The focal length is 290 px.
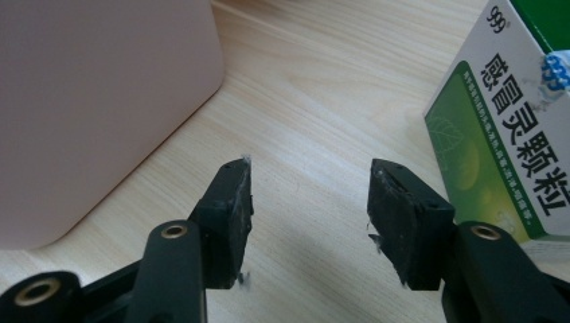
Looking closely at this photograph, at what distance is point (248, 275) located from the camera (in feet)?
0.435

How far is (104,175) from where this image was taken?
0.472ft

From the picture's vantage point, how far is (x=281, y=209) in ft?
0.482

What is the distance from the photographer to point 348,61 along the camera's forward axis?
195 millimetres

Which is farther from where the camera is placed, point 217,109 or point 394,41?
point 394,41

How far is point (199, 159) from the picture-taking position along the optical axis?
0.162m

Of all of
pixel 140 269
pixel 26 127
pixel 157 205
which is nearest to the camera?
pixel 140 269

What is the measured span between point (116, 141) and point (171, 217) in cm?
4.5

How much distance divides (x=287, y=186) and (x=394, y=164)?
0.070 metres

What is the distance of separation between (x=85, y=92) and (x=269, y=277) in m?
0.109

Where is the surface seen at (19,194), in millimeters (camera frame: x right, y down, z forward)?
(-104, 13, 114)

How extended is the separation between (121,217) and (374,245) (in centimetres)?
12.6

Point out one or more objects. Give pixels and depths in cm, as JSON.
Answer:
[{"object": "green medicine box", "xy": [502, 155], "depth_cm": 10.9}]

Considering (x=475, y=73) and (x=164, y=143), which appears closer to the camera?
(x=475, y=73)

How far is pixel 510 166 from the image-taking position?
0.344 feet

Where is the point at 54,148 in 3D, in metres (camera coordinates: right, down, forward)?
(-0.093, -0.005, 0.117)

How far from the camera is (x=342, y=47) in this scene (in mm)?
202

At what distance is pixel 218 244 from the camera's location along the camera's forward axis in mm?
73
